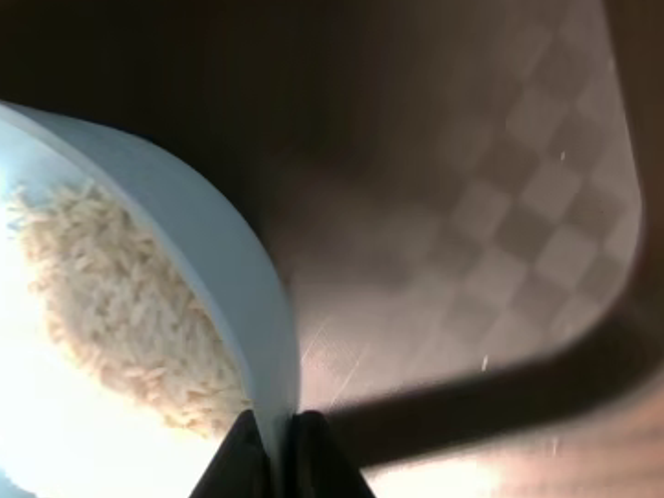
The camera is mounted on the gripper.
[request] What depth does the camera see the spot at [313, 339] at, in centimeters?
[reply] 15.3 cm
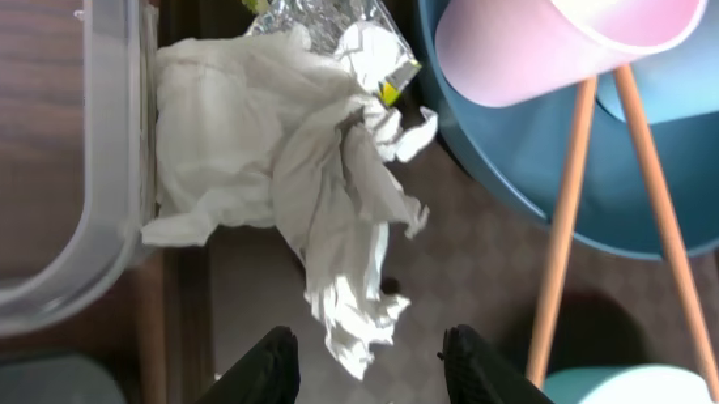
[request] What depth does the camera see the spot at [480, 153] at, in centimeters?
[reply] 15.1 cm
